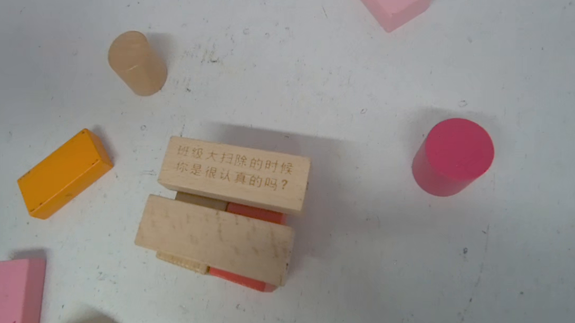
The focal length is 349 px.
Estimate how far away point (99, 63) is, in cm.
26.8
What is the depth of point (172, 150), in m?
0.183
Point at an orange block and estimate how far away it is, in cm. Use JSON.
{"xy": [64, 173], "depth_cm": 22.6}
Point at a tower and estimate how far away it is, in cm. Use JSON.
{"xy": [225, 209], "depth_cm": 18.1}
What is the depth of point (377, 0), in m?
0.217
